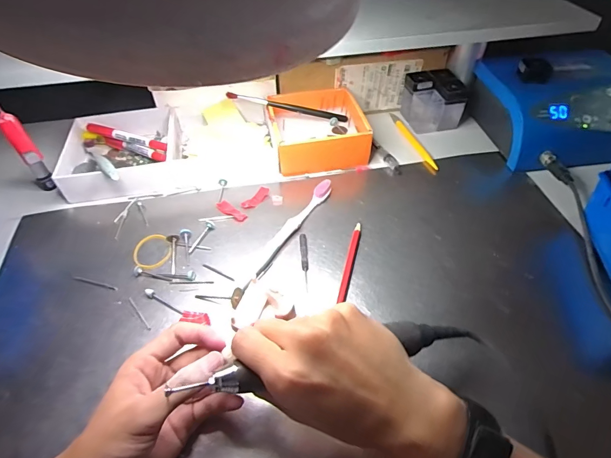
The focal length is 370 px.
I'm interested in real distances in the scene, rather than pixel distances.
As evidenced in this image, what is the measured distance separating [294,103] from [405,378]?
41.8cm

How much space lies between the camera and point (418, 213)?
0.43m

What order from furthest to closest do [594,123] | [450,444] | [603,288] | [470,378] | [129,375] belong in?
1. [594,123]
2. [603,288]
3. [470,378]
4. [129,375]
5. [450,444]

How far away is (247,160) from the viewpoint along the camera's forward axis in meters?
0.51

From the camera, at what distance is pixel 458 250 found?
39.2cm

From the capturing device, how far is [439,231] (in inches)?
16.25

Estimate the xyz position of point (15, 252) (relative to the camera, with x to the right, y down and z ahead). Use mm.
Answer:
(-332, 27, 424)

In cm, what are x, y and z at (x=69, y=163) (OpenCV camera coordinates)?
(-30.7, -8.5, 48.2)

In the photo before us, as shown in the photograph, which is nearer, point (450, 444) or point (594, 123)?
point (450, 444)

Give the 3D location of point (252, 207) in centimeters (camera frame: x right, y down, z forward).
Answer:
(-6.3, -2.6, 44.0)

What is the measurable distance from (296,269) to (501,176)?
30.1 cm

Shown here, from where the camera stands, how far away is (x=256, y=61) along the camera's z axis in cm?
16.5

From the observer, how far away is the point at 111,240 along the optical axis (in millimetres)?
421

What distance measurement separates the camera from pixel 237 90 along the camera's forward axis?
0.54m

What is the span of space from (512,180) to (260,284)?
34.8 centimetres

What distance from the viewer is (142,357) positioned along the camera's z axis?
0.26 meters

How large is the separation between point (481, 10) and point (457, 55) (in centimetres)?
5.9

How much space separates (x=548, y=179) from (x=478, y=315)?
0.24 meters

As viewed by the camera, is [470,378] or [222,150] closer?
[470,378]

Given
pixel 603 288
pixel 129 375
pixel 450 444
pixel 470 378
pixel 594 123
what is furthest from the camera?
pixel 594 123

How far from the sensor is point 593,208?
1.278 ft

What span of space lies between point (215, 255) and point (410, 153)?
0.30m

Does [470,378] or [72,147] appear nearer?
[470,378]
